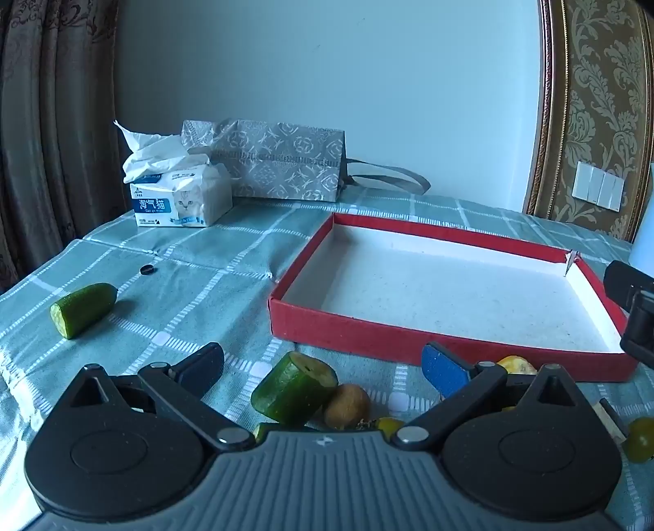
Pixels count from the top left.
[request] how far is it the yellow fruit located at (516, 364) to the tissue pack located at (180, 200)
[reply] ~0.406 m
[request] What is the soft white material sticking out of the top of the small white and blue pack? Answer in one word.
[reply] Tissue
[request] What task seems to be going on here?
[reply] The gripper seems to be picking up or sorting the food items on the cloth, perhaps to put them in the open box.
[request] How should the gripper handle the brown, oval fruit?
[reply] Close the jaws gently around its sides and lift it slowly so it isn't bruised or dropped.
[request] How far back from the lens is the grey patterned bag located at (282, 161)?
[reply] ~0.475 m
